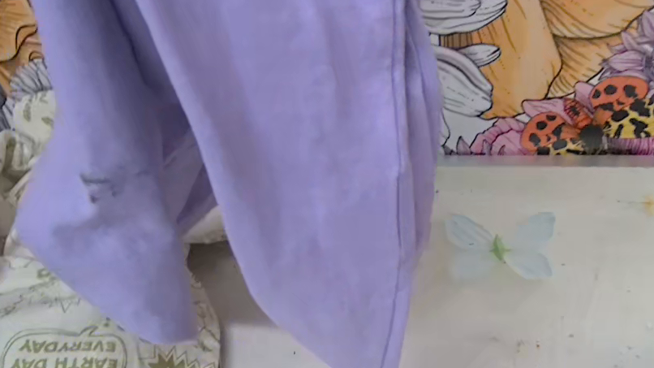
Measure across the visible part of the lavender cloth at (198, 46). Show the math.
Actual size ≈ 13.6 cm
Edges: (47, 62), (421, 23)
Size in pixels = √((421 − 47)² + (62 − 23)²) = 376 px
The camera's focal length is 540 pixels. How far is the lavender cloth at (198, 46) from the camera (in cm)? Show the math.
Depth = focal length × actual size / size in pixels = 540 × 13.6 / 376 = 19.5 cm
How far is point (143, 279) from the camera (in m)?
0.235
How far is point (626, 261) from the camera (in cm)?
46.1
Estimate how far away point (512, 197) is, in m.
0.543
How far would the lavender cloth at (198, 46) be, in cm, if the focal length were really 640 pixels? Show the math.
Depth = focal length × actual size / size in pixels = 640 × 13.6 / 376 = 23.1 cm
